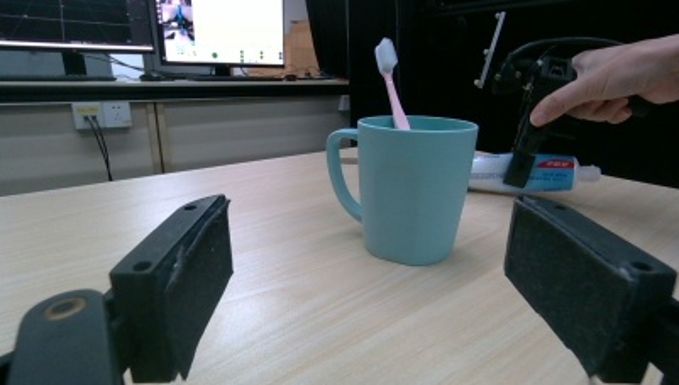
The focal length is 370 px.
Give a pixel on the mug, and its distance along the optical axis in inches.

column 408, row 189, 9.9 inches

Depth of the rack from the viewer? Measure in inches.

Not in this picture

From where this photo was taken, how far away is the tube? Measure in inches.

16.1 inches

Check which of point column 429, row 248 and point column 496, row 143 is farther from the camera.

Point column 496, row 143

